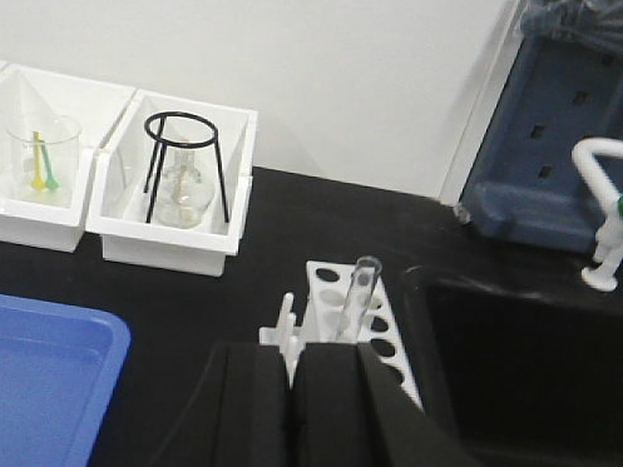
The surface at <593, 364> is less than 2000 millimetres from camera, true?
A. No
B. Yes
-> B.
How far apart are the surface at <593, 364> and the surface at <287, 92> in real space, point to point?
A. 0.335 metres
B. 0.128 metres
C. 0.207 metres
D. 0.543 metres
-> D.
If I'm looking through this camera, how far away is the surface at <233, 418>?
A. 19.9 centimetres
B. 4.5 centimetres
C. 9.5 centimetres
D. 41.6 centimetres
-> C.
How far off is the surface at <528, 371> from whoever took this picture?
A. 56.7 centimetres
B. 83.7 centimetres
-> B.
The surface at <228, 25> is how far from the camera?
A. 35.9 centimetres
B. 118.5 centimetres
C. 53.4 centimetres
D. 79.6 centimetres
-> D.
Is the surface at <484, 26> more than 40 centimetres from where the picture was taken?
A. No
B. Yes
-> B.
